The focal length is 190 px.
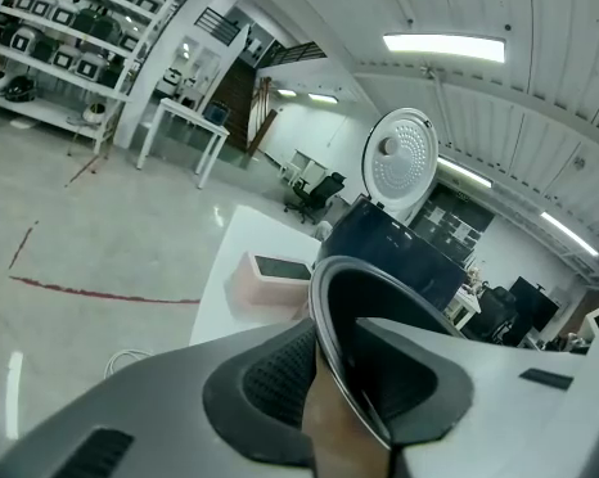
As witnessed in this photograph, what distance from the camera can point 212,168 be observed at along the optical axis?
2787 mm

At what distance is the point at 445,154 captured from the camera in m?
2.975

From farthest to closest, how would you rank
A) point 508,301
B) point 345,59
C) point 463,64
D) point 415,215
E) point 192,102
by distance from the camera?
point 415,215 → point 192,102 → point 345,59 → point 508,301 → point 463,64

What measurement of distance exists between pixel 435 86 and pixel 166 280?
10.619 ft

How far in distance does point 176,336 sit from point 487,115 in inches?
143.99

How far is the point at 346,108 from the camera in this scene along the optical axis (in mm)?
3819

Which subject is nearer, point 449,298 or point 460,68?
point 449,298

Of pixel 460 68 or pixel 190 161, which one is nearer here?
pixel 460 68

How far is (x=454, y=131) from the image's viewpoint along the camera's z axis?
7.720 ft

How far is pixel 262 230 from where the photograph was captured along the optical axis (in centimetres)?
50.9

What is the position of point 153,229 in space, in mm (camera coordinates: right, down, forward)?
(-1094, -56, 1325)

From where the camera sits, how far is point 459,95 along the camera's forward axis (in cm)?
159.5

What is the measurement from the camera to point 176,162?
247.8cm

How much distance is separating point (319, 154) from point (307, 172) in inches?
21.15

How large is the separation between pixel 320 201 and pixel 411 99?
93.89 inches

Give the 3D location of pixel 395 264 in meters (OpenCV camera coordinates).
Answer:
(0.128, 0.036, 0.241)

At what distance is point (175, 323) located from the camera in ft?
2.901

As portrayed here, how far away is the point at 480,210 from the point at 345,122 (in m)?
3.749

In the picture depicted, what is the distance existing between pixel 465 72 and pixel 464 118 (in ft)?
3.110

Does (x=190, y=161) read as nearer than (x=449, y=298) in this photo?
No

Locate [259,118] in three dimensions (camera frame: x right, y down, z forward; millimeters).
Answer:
(-1114, -3008, 4438)

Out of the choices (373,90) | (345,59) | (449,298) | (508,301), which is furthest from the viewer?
(373,90)

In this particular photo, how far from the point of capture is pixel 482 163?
7.968ft
